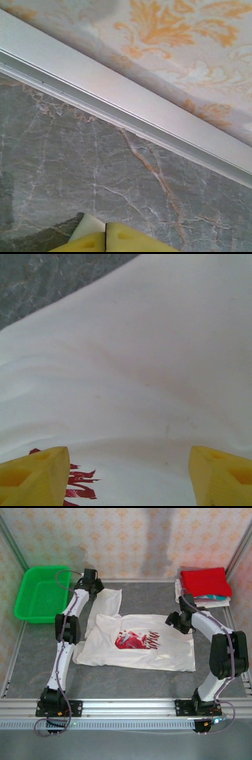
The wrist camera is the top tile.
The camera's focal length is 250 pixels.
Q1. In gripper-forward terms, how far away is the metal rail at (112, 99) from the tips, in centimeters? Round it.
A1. 6

